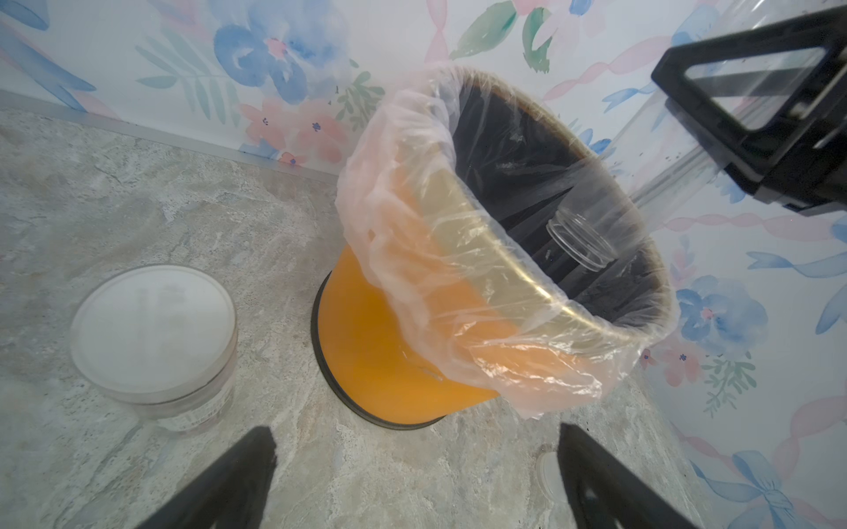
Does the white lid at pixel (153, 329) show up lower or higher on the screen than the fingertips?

higher

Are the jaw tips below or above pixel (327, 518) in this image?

above

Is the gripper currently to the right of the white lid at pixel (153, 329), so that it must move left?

yep

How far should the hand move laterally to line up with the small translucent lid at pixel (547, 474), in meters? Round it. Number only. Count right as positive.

+0.18

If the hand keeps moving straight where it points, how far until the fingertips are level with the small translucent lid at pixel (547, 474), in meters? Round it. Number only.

0.18

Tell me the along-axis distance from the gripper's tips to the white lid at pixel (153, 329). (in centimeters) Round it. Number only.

5

